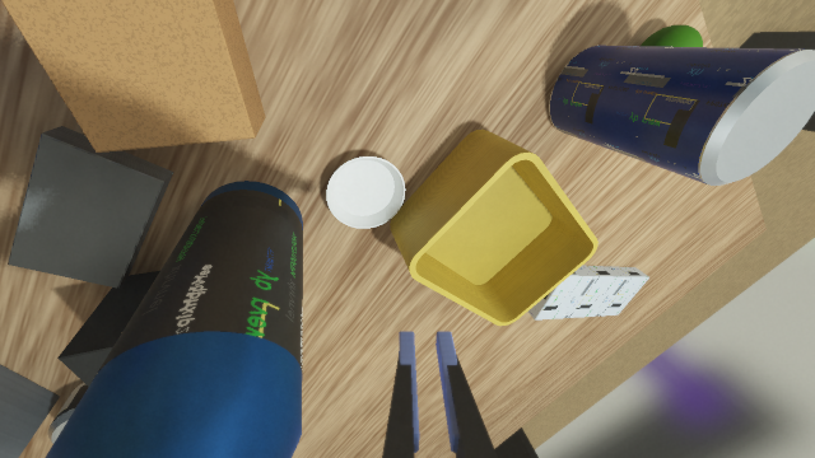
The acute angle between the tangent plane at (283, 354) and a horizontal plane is 90°.
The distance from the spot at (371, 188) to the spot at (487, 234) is 0.131 m.
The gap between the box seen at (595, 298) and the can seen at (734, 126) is 0.165 m.
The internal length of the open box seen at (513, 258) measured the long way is 0.145 m.
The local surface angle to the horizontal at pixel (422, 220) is 90°.
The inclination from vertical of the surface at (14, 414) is 0°.
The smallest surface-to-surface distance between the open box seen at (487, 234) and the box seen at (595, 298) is 0.060 m.
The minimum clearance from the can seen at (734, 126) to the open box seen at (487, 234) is 0.042 m.
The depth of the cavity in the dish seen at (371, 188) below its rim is 0.010 m.
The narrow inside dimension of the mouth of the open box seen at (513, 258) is 0.112 m.
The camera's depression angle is 53°.
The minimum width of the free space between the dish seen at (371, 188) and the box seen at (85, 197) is 0.094 m.
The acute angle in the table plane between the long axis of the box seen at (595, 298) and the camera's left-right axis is 16°.
